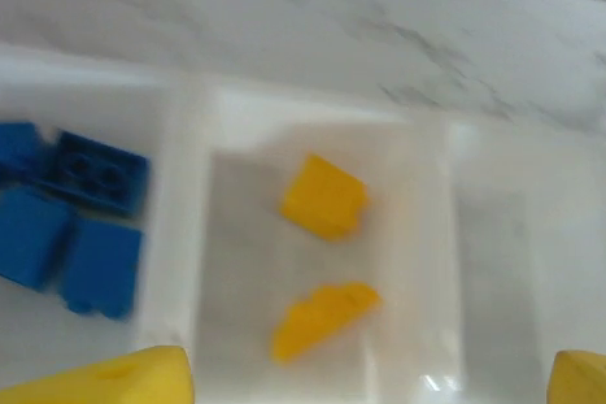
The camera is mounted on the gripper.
which direction does the small square blue studded brick located at x=103, y=257 need to be dragged to reach the yellow lego located at x=325, y=199, right or left? Answer: right
Is the 9.4 cm finger gap too small to fit the yellow lego located at x=325, y=199? (yes/no) Answer: no
